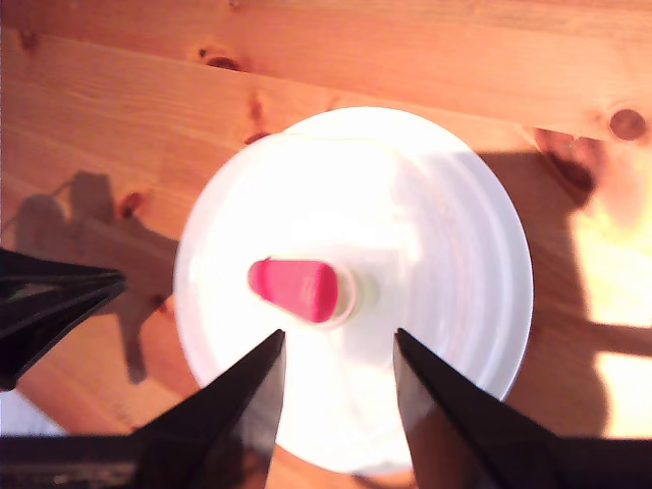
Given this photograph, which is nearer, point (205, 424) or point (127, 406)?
point (205, 424)

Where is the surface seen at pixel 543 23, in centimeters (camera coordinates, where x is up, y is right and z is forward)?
(11.2, 10.7, 23.7)

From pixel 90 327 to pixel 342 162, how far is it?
0.261m

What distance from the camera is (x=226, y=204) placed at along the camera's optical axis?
1.031 feet

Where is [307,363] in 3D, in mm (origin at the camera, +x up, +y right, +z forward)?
(-72, -15, 281)

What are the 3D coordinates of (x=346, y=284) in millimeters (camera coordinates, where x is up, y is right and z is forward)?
(-24, 9, 269)

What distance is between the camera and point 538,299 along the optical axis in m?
0.232

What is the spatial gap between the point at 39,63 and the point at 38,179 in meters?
0.111

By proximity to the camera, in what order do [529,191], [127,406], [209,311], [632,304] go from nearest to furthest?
1. [632,304]
2. [529,191]
3. [209,311]
4. [127,406]

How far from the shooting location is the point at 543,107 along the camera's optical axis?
0.771 ft

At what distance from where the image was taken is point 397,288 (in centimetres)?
25.8

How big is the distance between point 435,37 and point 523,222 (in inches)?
4.56

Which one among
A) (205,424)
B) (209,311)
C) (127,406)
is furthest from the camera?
(127,406)

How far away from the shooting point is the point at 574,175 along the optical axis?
0.746ft

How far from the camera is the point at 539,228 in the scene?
0.766ft

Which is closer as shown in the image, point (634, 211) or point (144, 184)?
point (634, 211)

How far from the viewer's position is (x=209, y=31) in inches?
13.39

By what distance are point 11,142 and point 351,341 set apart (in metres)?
0.401

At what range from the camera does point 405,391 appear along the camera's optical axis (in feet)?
0.377

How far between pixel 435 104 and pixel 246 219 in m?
0.140

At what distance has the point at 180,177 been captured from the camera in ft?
1.137

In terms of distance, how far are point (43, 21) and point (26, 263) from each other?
320 millimetres
